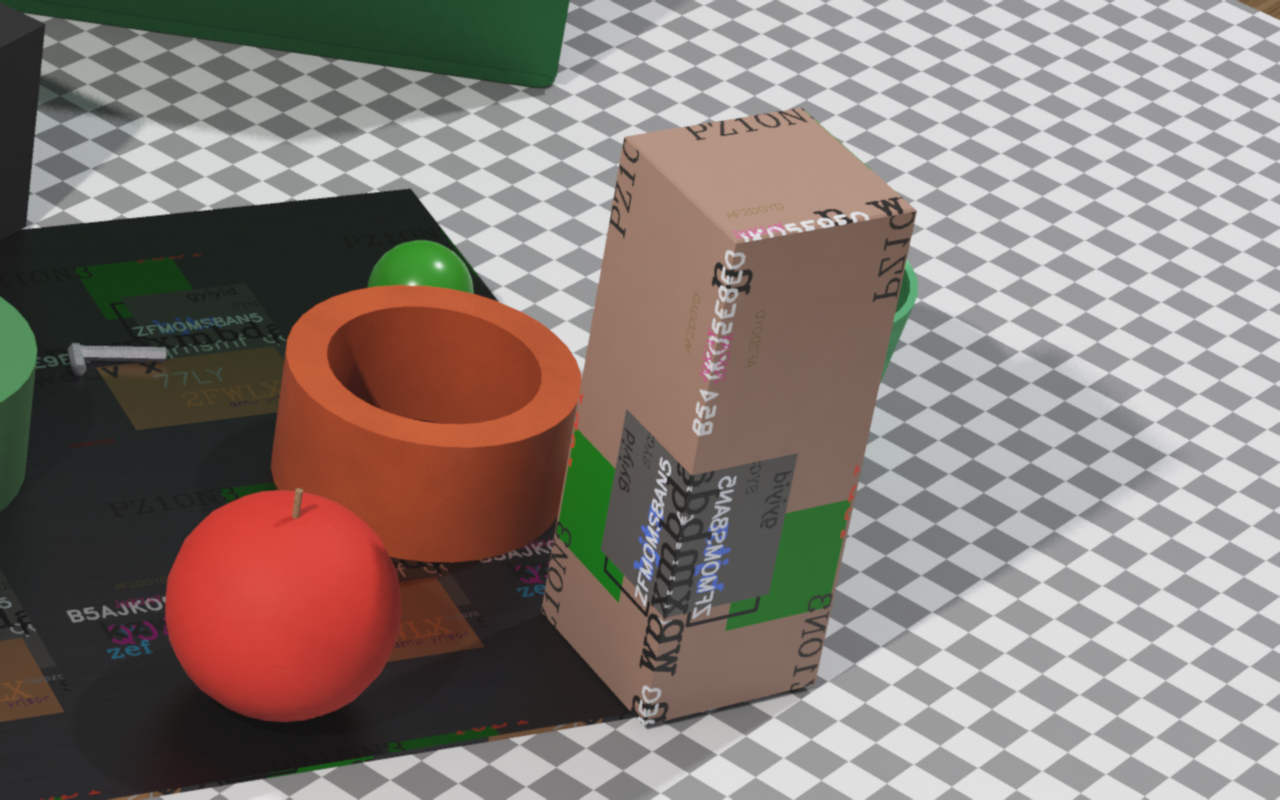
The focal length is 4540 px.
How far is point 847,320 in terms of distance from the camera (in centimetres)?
145.5

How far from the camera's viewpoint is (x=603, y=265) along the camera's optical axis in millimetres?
1480

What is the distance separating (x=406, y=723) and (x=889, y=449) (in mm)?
270

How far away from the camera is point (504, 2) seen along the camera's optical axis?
6.055ft

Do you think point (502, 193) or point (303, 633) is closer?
point (303, 633)

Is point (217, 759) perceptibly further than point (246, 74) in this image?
No

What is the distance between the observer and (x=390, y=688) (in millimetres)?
1506

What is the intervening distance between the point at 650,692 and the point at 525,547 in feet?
0.350

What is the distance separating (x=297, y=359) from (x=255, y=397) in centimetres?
6.9

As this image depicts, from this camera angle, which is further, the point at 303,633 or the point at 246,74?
the point at 246,74

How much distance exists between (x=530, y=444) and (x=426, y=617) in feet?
0.232

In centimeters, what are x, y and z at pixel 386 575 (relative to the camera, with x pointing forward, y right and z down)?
(146.2, -8.2, 5.7)

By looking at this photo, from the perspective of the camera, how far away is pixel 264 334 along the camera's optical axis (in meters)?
1.679

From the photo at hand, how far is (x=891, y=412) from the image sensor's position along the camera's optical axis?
1705mm

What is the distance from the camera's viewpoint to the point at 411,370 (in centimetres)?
163.4

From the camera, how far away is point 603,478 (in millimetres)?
1503

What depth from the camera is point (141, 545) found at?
5.094ft

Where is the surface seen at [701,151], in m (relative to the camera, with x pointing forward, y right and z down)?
(1.454, 0.020, -0.080)

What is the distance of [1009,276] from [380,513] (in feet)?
1.149

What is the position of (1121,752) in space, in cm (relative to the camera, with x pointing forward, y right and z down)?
(154.3, 16.4, 12.0)

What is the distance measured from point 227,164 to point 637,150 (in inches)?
14.63
